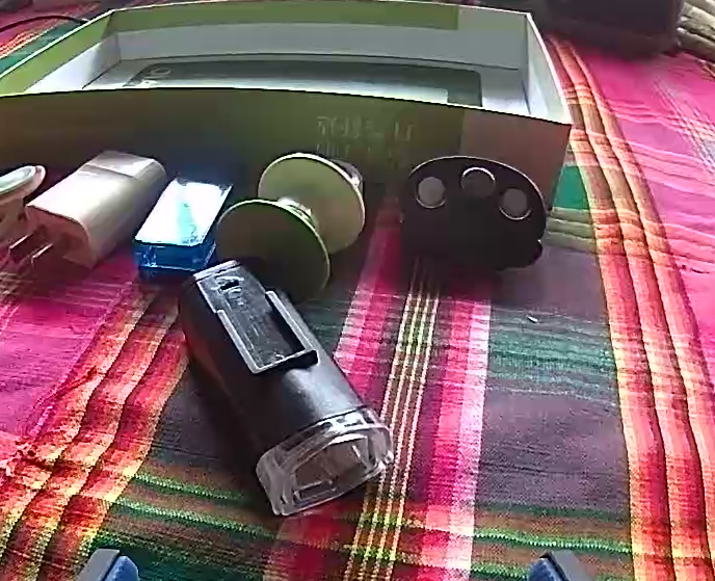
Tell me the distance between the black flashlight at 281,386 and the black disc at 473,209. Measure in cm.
Straight line: 9.5 cm.
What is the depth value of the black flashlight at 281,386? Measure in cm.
12.9 cm, roughly.
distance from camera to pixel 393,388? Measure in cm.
Close to 15.7 cm.
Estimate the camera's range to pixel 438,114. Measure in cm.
Close to 21.5 cm.
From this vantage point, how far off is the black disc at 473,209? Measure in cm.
It's 19.6 cm away.
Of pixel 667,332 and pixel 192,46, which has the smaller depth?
It's pixel 667,332.
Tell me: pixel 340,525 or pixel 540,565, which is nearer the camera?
The closer one is pixel 540,565.
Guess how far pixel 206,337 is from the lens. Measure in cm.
That's 14.7 cm.
